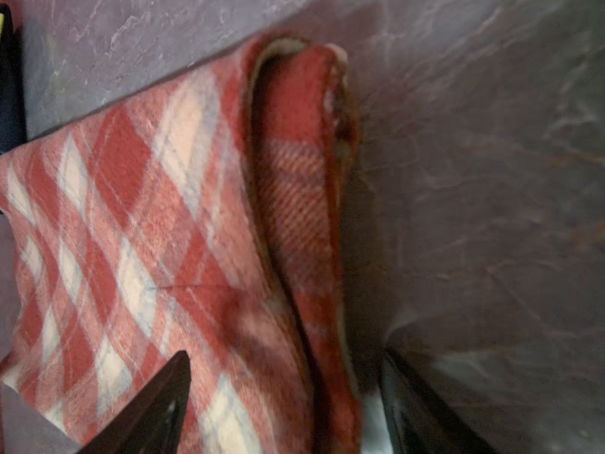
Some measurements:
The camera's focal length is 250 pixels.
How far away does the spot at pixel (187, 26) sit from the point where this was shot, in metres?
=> 0.141
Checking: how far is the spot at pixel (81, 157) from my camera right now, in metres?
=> 0.145
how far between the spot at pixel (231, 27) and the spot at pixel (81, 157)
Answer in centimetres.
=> 11.6
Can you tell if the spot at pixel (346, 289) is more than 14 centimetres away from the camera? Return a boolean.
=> false
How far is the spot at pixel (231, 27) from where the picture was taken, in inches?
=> 5.0
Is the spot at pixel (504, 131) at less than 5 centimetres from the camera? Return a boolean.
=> false
